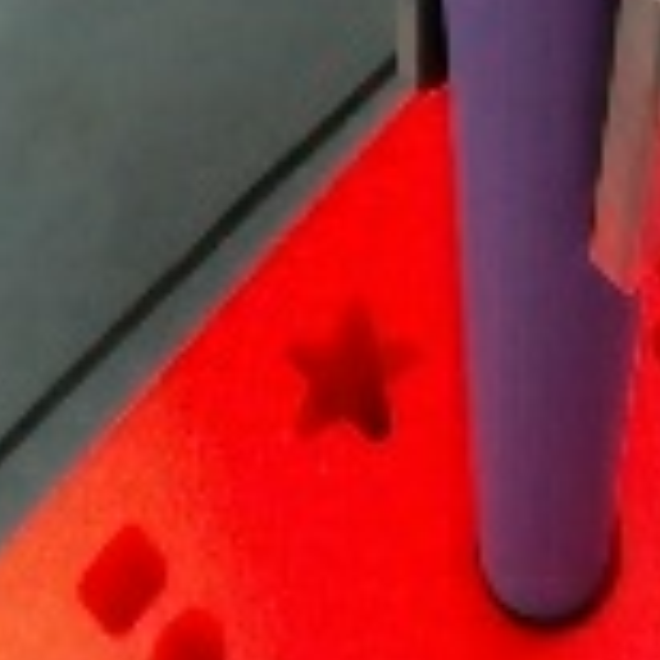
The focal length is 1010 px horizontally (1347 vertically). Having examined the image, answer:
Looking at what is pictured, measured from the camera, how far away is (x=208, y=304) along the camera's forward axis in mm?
360

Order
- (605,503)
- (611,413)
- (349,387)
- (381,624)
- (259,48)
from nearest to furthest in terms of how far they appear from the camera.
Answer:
(611,413) < (605,503) < (381,624) < (349,387) < (259,48)

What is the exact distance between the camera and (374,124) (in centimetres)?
38.7

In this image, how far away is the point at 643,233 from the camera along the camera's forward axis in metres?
0.12

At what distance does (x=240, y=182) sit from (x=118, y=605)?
140 mm

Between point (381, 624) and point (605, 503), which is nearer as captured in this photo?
point (605, 503)

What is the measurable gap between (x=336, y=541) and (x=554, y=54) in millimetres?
151

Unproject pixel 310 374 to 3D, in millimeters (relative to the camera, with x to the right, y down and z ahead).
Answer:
(-5, 9, 286)

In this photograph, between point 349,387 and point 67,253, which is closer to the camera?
point 349,387

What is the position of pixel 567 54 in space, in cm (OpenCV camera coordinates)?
(2.8, -2.4, 11.5)

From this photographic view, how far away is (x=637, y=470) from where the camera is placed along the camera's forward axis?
244 mm

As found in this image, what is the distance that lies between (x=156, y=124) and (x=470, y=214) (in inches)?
9.11

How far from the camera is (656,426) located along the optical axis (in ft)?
0.81

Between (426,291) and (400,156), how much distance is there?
41mm

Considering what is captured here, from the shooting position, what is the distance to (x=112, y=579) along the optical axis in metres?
0.27

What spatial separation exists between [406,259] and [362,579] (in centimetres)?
7.6

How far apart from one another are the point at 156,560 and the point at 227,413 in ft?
0.11

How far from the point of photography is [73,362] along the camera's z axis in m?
0.35

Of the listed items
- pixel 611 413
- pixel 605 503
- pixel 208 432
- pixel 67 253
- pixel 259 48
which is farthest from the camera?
pixel 259 48

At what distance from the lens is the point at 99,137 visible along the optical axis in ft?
1.16

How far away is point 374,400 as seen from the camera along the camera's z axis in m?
0.30

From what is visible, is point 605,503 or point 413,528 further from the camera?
point 413,528

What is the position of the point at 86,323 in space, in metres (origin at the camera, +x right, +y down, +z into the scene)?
(-0.080, -0.002, 0.351)
